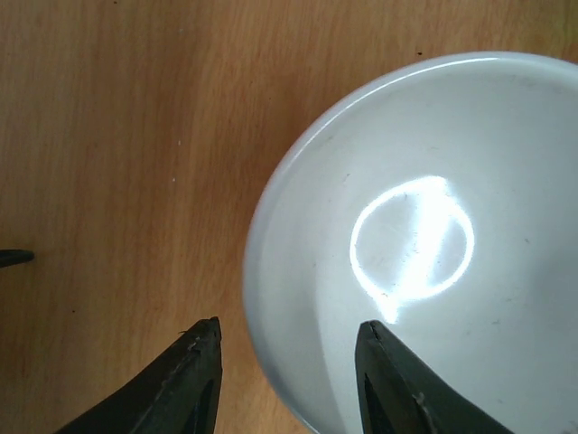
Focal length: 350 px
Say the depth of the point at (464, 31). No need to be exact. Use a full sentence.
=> Seen from the camera, the point at (464, 31) lies at a depth of 17 centimeters.
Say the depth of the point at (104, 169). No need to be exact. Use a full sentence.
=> Seen from the camera, the point at (104, 169) lies at a depth of 19 centimeters.
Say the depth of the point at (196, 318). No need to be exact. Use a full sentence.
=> Seen from the camera, the point at (196, 318) lies at a depth of 19 centimeters.
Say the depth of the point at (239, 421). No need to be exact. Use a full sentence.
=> Seen from the camera, the point at (239, 421) lies at a depth of 19 centimeters.
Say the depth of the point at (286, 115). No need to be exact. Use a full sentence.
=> Seen from the camera, the point at (286, 115) lies at a depth of 18 centimeters.
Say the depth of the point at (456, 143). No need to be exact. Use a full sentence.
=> Seen from the camera, the point at (456, 143) lies at a depth of 11 centimeters.
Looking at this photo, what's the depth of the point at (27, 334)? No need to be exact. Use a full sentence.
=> The range from the camera to the point at (27, 334) is 19 centimeters.
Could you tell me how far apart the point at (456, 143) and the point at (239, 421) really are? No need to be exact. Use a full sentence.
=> Taking depth into account, the point at (456, 143) and the point at (239, 421) are 18 centimeters apart.
